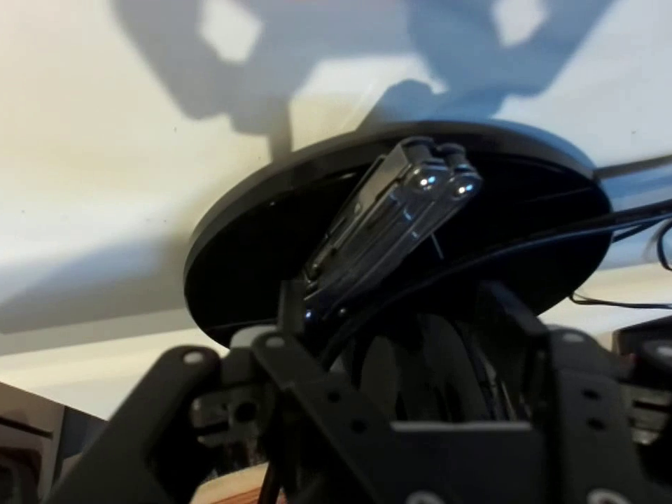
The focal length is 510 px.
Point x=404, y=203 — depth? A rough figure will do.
16 cm
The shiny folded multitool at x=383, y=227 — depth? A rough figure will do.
18 cm
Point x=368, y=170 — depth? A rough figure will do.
18 cm
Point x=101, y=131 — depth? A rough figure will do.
17 cm
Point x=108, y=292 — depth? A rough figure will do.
25 cm
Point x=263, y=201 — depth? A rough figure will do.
19 cm
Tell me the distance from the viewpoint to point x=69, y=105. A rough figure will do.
16 cm
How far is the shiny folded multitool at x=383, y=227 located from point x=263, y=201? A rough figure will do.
5 cm
